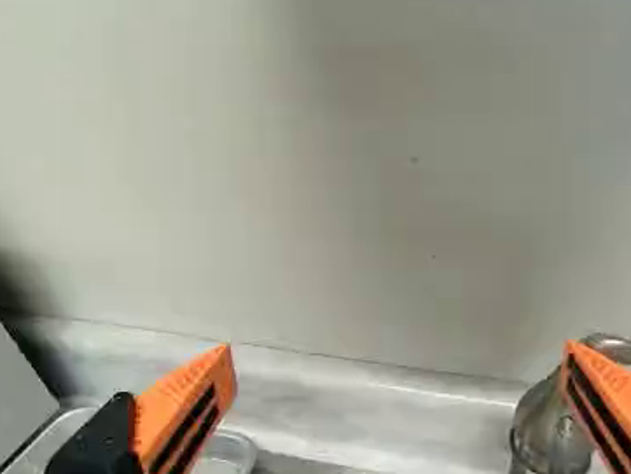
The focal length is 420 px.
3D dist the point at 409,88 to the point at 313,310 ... 8.3 inches
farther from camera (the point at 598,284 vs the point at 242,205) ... The point at 242,205
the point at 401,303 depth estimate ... 13.4 inches
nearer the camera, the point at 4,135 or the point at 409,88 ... The point at 409,88
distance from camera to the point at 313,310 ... 14.9 inches
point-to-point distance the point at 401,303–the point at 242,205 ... 5.9 inches
